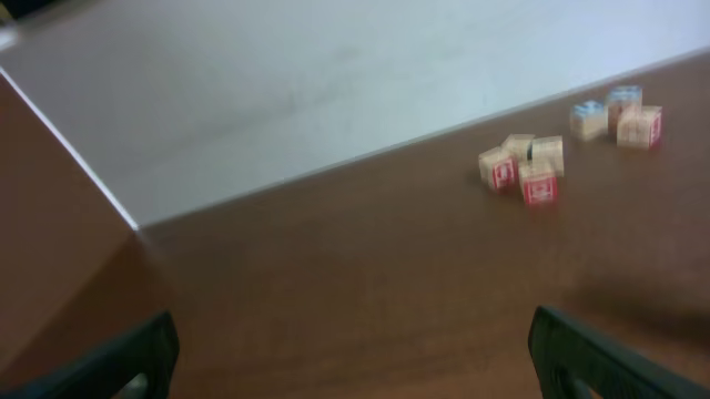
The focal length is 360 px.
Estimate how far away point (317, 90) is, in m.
0.579
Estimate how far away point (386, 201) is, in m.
0.484
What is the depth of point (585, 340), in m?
0.073
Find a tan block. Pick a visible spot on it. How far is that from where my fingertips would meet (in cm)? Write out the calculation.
Where the fingertips would meet: at (352, 327), depth ≈ 9.5 cm
Tan block: at (639, 121), depth ≈ 38.3 cm
Ahead = object depth − fingertip depth = 38.3 − 9.5 = 28.8 cm
Right of the fingertips ≈ 30.6 cm
Down from the fingertips ≈ -11.9 cm
Total distance = √(ahead² + right² + down²) = √(28.8² + 30.6² + (-11.9)²) = 43.7 cm
